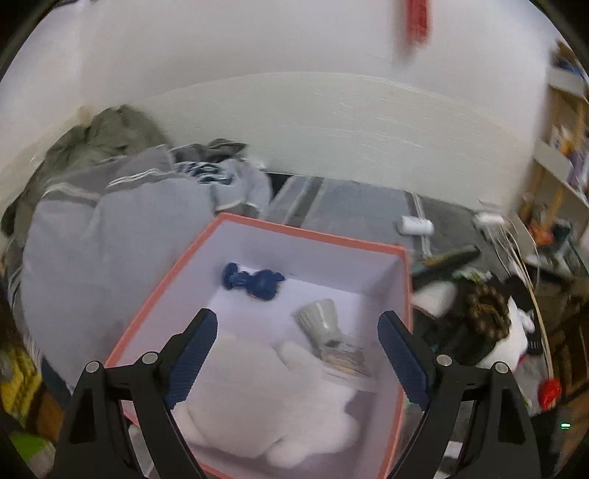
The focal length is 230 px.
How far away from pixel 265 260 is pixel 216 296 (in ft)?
0.337

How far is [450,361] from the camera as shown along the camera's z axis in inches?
2.47

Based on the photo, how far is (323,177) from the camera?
71.2 centimetres

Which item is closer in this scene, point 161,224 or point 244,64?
point 161,224

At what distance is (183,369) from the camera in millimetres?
68

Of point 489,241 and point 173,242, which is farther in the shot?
point 489,241

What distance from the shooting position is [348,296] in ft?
1.194

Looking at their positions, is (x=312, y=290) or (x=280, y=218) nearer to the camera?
(x=312, y=290)

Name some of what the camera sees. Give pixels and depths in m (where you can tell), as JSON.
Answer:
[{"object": "pink box", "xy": [306, 235], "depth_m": 0.328}, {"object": "packet", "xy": [346, 359], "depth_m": 0.285}, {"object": "white adapter", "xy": [416, 226], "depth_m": 0.467}, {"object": "blue toy", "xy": [252, 280], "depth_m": 0.340}, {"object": "white plush", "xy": [522, 332]}, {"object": "small white cup", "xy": [320, 320]}]

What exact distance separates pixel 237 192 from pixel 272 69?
407 mm

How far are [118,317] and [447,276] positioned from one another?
0.474 meters

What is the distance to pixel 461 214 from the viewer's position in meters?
0.546

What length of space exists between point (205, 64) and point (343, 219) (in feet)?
2.129

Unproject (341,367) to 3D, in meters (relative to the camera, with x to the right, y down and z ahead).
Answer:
(0.063, 0.159, 0.277)

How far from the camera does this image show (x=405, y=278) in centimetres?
27.1

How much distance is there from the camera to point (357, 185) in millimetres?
635

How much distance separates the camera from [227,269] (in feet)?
1.193

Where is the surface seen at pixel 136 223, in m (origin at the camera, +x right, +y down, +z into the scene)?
(-0.198, -0.034, 0.234)
